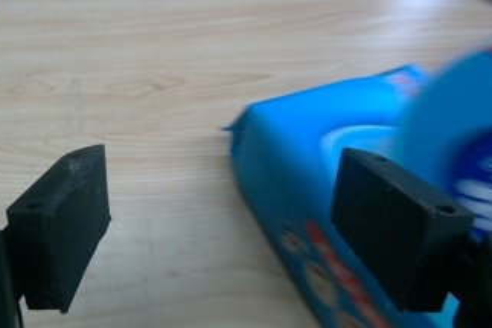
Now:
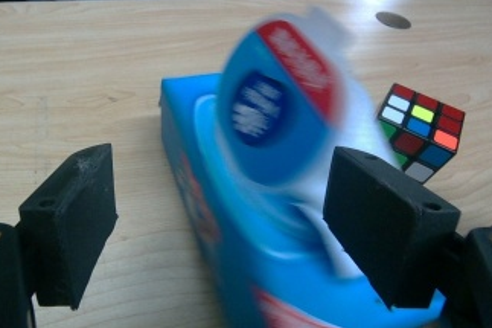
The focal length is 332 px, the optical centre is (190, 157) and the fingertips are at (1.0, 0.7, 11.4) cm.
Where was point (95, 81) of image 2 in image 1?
[137, 63]
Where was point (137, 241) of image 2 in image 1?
[190, 279]
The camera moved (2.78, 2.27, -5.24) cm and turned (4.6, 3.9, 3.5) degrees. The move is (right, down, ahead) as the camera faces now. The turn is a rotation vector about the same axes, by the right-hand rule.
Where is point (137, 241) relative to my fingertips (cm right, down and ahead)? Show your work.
Same point in image 1: (190, 279)
Lens distortion: small
Corrected for the turn = (190, 279) rotated by (-4.6, -3.9, -3.5) degrees = (176, 311)
Parallax in y = 311 - 241 = 70 px
Pixels from centre = 311 - 157 = 154 px
Depth = (focal length × move down - pixels from centre × move ahead) / parallax = (332 × 2.27 - 154 × (-5.24)) / 70 = (753.64 - (-806.96)) / 70 = 1560.6 / 70 = 22.3 cm
Right of the camera = (x - centre x) × depth / focal length = (137 - 190) × 22.3 / 332 = -3.6 cm
Down from the camera = (y - centre y) × depth / focal length = (241 - 157) × 22.3 / 332 = 5.6 cm
Offset = (right, down, depth) - fingertips = (-3.6, 5.6, 22.3) - (1.0, 0.7, 11.4) = (-4.6, 4.9, 10.9) cm
Between the fingers? no
